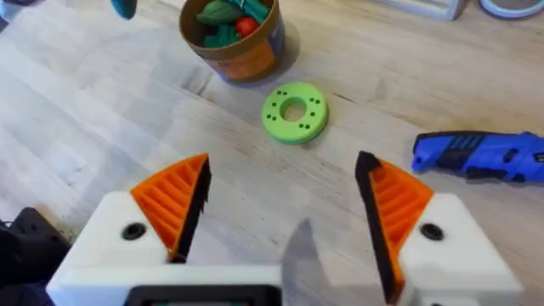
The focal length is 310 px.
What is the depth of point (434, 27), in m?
0.427
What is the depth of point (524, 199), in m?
0.326
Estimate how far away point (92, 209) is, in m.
0.469
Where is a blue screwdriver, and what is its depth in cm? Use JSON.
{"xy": [480, 155], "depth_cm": 31.7}
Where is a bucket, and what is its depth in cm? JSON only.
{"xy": [246, 52], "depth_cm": 39.9}
